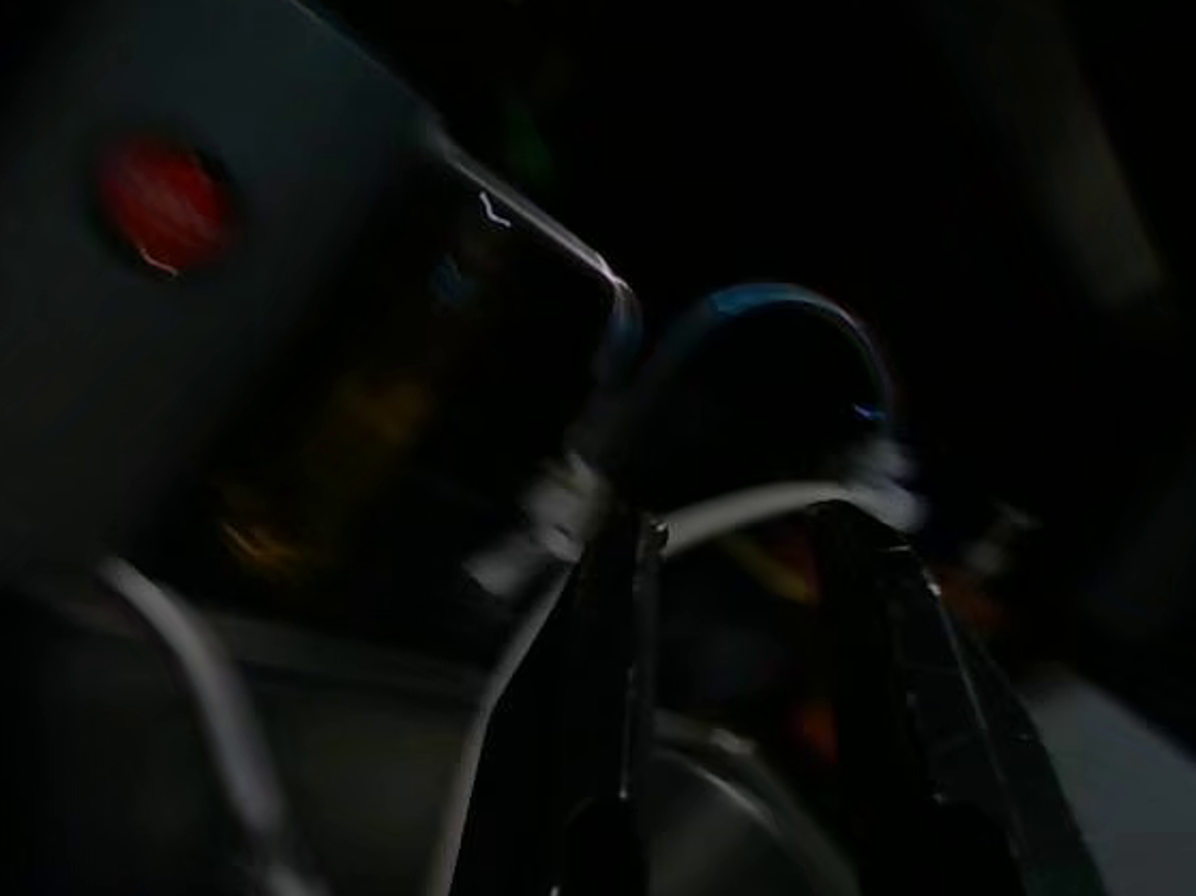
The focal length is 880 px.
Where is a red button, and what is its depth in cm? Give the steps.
Position in the image: (163, 206)
Edge pixels: (124, 237), (205, 166)
Apparent size = √((205 - 124)² + (237 - 166)²) = 108 px
Real size ≈ 3.5 cm
Distance = focal length × real size / apparent size = 880 × 3.5 / 108 = 28.5 cm
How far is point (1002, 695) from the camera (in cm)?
7.7
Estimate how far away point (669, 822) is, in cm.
66.0
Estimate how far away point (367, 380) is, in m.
0.46
